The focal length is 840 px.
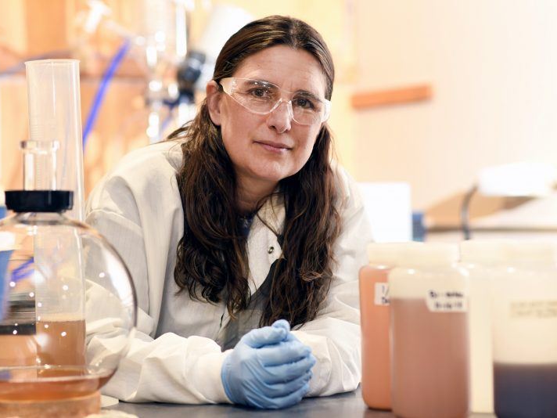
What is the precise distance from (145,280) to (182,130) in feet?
1.38

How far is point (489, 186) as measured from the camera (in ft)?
10.3

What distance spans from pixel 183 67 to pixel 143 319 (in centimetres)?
181

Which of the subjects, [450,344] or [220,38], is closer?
[450,344]

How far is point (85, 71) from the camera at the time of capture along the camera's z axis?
3.25 metres

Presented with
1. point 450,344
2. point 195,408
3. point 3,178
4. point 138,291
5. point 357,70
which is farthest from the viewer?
point 357,70

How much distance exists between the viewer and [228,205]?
155 cm

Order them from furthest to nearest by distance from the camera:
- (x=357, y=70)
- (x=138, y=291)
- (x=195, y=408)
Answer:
(x=357, y=70) → (x=138, y=291) → (x=195, y=408)

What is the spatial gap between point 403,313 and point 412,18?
306 cm

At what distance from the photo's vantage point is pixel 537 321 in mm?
846

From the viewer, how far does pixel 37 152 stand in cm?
91

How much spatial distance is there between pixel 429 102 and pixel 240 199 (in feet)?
7.29

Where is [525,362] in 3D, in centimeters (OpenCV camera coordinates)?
(25, 16, 86)

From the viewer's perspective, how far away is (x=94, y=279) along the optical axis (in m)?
0.96

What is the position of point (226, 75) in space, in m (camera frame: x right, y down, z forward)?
(-0.10, -0.25, 1.58)

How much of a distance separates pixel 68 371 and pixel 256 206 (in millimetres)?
743

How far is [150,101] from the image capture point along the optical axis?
3.11 meters

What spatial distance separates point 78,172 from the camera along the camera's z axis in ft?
3.75

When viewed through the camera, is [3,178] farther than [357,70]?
No

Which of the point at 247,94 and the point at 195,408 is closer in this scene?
the point at 195,408

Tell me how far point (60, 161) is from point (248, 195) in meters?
0.55

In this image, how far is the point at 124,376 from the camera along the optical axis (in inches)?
46.4

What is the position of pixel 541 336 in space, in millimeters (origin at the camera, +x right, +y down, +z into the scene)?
(265, 128, 847)
